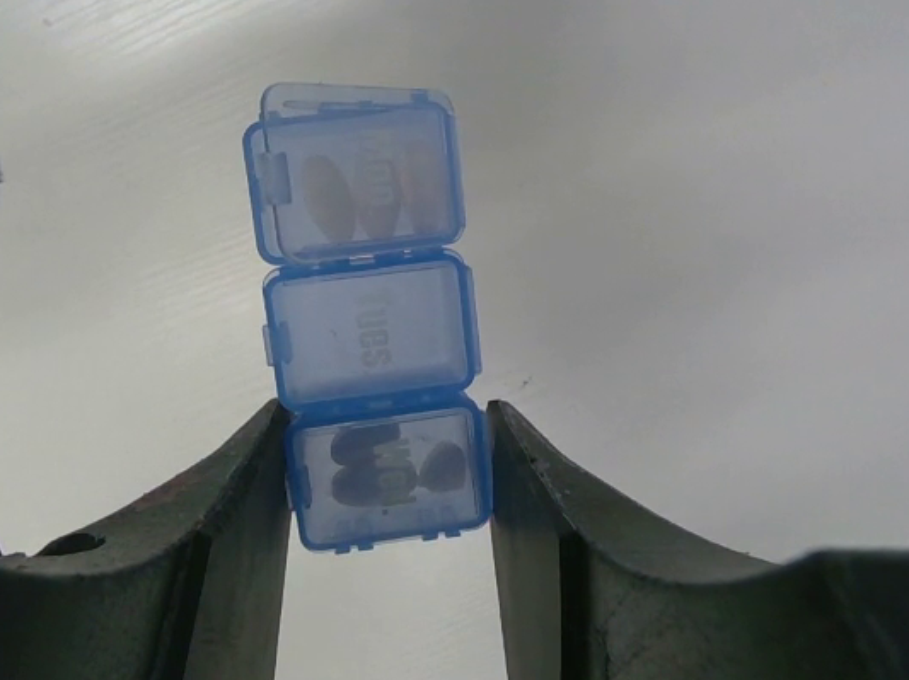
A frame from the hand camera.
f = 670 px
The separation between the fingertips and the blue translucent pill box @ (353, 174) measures 0.05 meters.
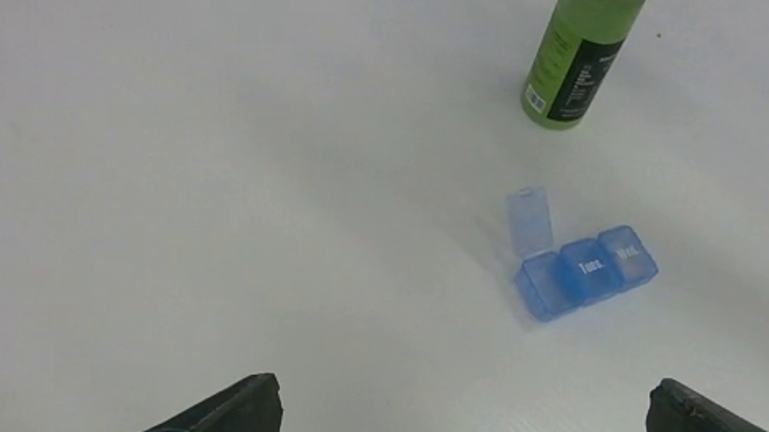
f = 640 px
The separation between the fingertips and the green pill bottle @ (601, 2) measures 0.32 meters.
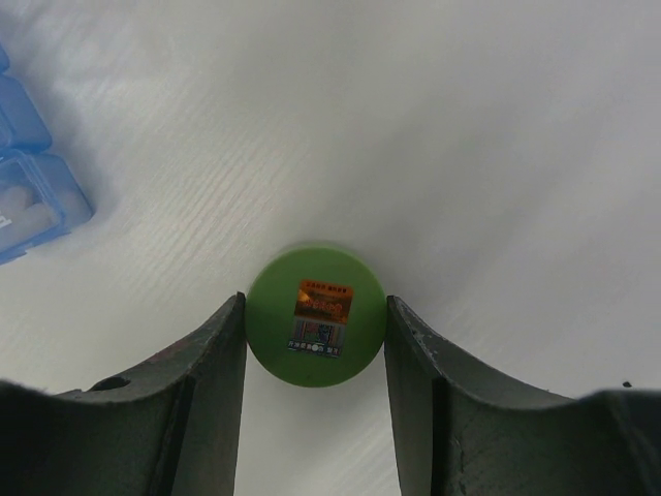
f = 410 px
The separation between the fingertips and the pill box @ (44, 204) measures 0.10 meters.
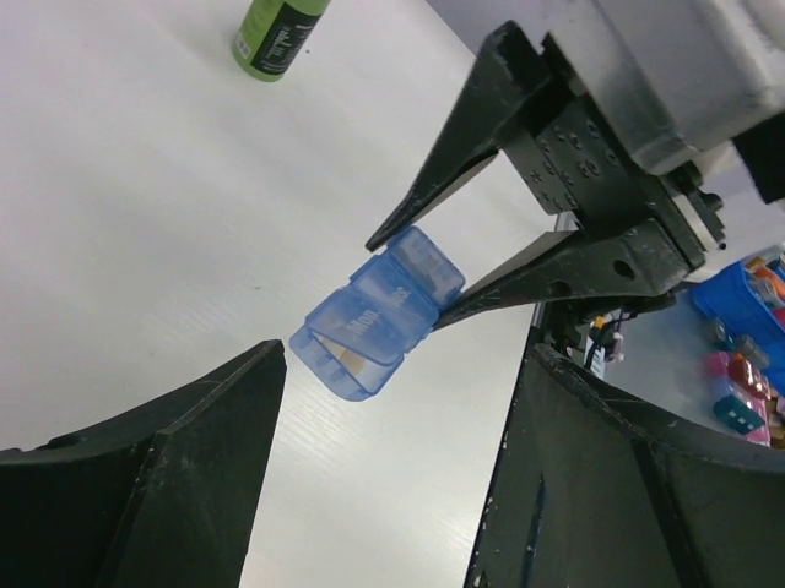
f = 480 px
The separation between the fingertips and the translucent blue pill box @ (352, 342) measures 0.04 meters.
